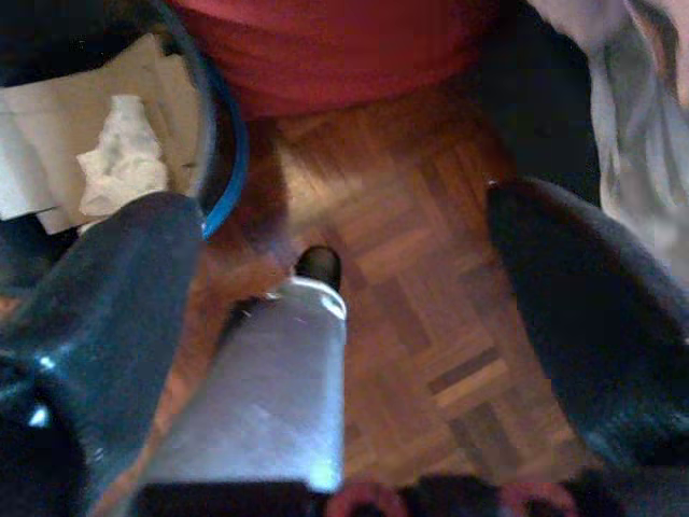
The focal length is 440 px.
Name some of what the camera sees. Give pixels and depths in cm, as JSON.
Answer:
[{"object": "parquet floor", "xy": [432, 270], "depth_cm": 66.5}]

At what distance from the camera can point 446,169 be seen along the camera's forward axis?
64.4 cm

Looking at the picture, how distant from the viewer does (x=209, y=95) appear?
14.43 inches

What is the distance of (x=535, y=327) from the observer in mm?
83

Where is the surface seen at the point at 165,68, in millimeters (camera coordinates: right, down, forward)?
(-175, -192, 427)

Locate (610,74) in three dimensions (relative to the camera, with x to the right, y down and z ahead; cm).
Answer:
(22.6, -15.6, 35.8)

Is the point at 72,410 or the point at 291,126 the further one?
the point at 291,126

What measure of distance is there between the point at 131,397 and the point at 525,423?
2.459ft

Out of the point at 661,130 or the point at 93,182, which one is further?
the point at 93,182

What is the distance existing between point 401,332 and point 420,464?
0.22 meters

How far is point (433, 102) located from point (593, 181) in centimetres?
27.0

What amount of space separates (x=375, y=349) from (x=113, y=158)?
444mm

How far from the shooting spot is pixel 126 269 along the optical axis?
0.07 m

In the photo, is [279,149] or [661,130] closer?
[661,130]

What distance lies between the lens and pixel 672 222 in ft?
1.31

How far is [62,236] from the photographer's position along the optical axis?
47.8 centimetres

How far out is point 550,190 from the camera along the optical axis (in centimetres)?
8.5

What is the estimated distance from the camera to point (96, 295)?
0.200ft
